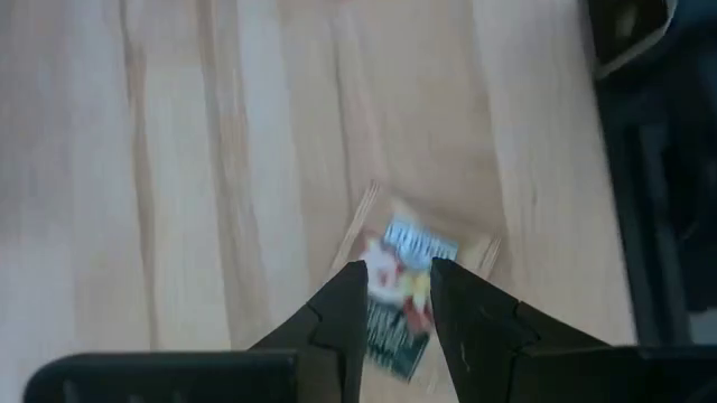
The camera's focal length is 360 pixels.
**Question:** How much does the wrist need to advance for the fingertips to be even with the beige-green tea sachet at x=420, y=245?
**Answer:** Roughly 0.056 m.

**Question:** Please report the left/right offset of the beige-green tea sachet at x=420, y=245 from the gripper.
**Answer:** 0.017 m right.

